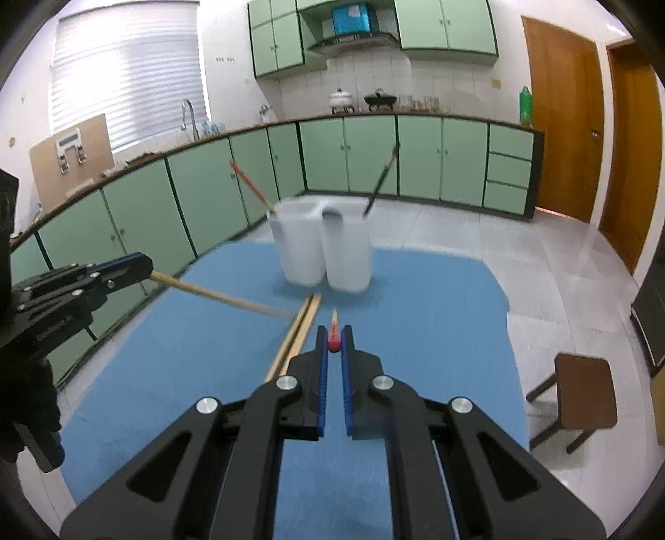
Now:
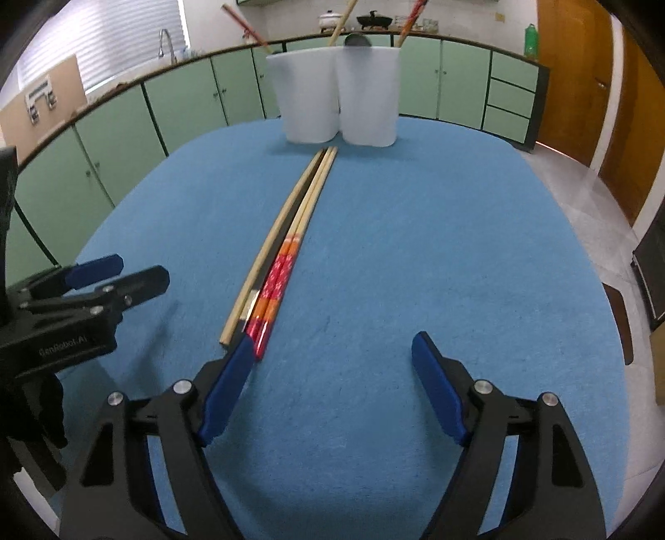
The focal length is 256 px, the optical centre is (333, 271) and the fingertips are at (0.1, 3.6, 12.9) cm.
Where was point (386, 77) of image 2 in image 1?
[357, 241]
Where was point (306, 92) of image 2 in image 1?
[298, 249]
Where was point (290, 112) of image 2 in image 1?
[286, 260]
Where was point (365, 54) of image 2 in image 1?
[340, 226]
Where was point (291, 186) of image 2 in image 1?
[284, 332]
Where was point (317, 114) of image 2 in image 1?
[307, 264]
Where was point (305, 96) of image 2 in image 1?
[297, 251]
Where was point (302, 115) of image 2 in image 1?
[296, 265]
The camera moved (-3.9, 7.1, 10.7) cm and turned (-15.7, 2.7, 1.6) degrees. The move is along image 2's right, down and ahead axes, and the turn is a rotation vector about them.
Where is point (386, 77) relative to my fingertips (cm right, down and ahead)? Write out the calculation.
Match in image 1: (357, 241)
Lens distortion: too large to triangulate
Depth: about 19.9 cm
Right of the camera: about 5.4 cm
Down from the camera: about -19.7 cm
Offset = (right, down, depth) - fingertips = (5.4, -19.7, 19.9) - (0.1, 3.6, 12.9) = (5.3, -23.3, 7.0) cm
Is that point where the fingertips would close? no
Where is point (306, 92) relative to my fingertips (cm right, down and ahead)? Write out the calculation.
Match in image 1: (298, 249)
Lens distortion: too large to triangulate
Depth: about 23.1 cm
Right of the camera: about -3.0 cm
Down from the camera: about -19.9 cm
Offset = (right, down, depth) - fingertips = (-3.0, -19.9, 23.1) - (0.1, 3.6, 12.9) = (-3.1, -23.5, 10.2) cm
Is that point where the fingertips would close? no
